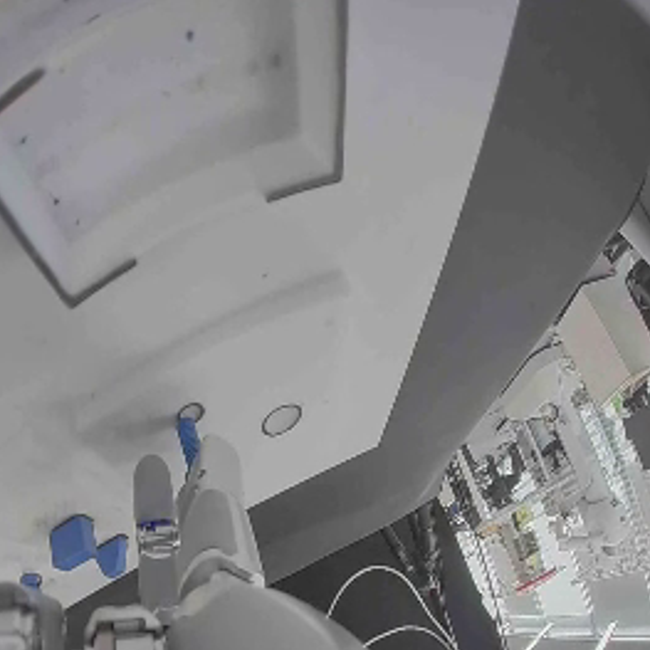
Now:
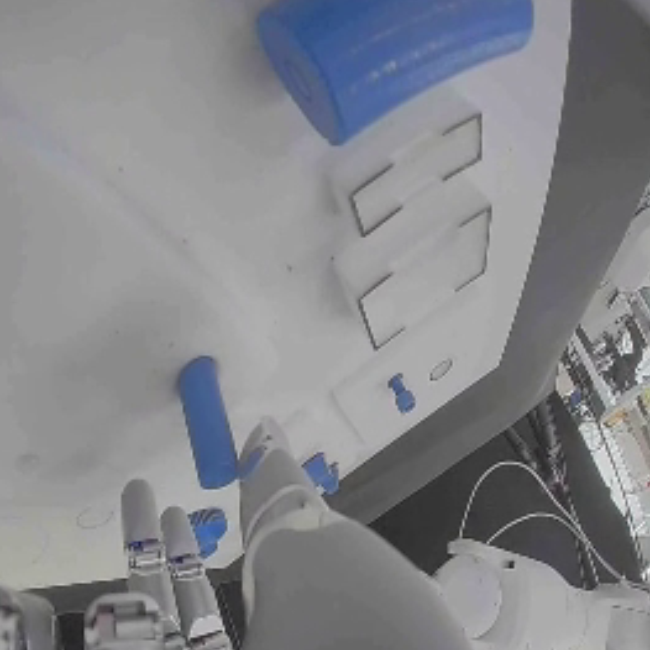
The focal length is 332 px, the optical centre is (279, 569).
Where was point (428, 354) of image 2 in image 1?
[254, 384]
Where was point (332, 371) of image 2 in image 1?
[50, 372]
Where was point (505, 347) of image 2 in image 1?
[385, 427]
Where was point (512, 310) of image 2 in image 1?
[403, 360]
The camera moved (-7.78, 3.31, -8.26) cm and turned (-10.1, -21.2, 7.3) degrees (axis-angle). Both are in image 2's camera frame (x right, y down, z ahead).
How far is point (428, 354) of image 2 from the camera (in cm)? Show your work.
Match in image 1: (254, 384)
Lens distortion: too large to triangulate
Depth ≈ 20.1 cm
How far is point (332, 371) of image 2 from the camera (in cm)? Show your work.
Match in image 1: (50, 372)
Lens distortion: too large to triangulate
Depth ≈ 18.1 cm
